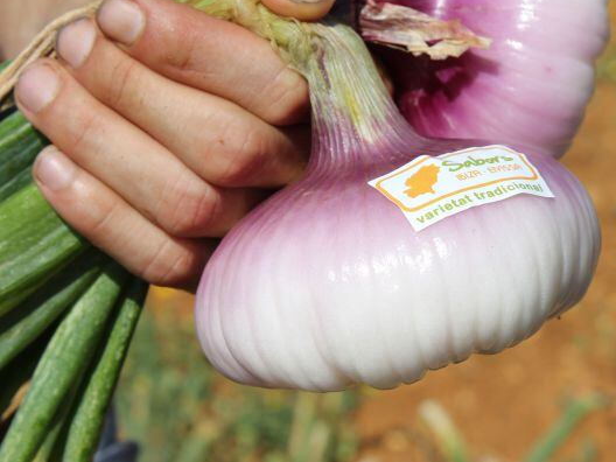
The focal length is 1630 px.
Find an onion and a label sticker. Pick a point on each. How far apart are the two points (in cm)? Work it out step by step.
Onion: pixel (375, 253), depth ~ 45.8 cm
Label sticker: pixel (459, 182), depth ~ 47.2 cm
Gap across the image ~ 3.1 cm
Depth gap = 47.2 - 45.8 = 1.4 cm
Total distance = sqrt(gap across the image**2 + depth gap**2) = sqrt(3.1**2 + 1.4**2) = 3.4 cm
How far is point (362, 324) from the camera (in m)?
0.455
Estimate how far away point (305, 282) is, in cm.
45.9
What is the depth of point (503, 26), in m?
0.526
